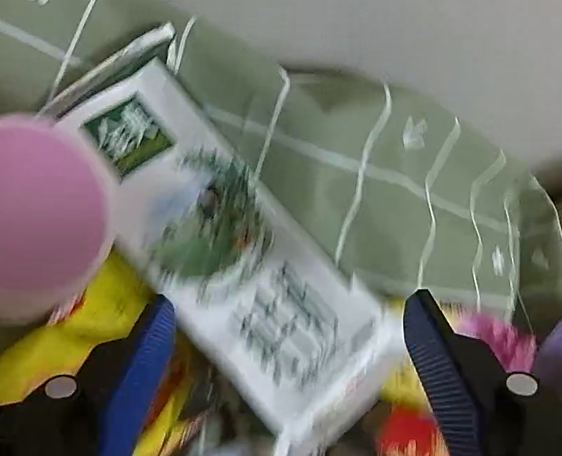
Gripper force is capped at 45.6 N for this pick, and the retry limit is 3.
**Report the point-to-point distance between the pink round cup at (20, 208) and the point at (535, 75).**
9.1 inches

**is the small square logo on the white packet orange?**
No, it's dark green.

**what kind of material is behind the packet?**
Grey-green cloth with white lines

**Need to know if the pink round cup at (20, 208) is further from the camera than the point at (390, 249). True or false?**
False

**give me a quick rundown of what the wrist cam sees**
A white packet with green print lies diagonally in the middle, with a round pink object at the left edge. Yellow, red and pink items are bunched up below it, and a grey-green cloth with white lines is behind. Two dark gripper fingers show at the bottom corners, and the image is blurry.

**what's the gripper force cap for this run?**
The gripper force is capped at 45.6 N.

